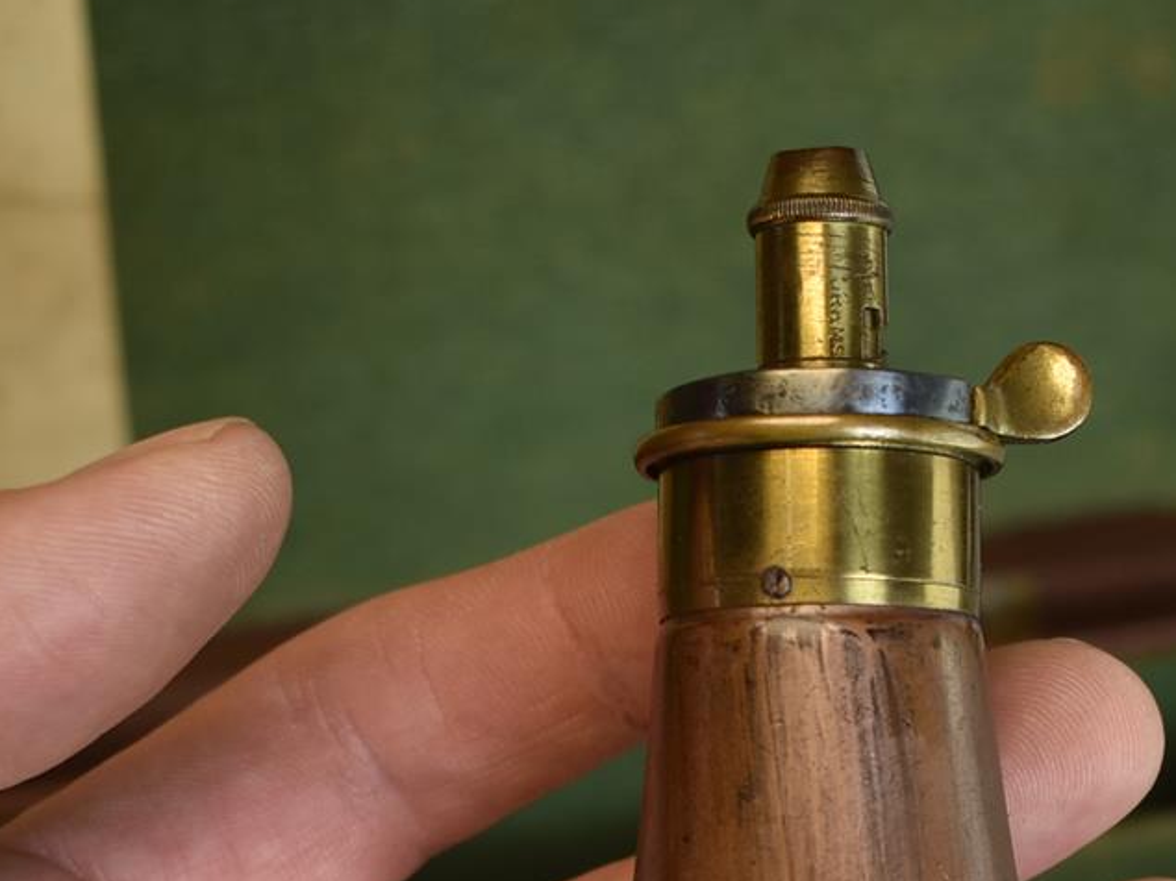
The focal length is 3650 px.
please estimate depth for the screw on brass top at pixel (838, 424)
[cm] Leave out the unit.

18.1

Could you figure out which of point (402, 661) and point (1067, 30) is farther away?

point (1067, 30)

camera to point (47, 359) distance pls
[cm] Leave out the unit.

27.9

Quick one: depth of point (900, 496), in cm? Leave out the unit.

18.3

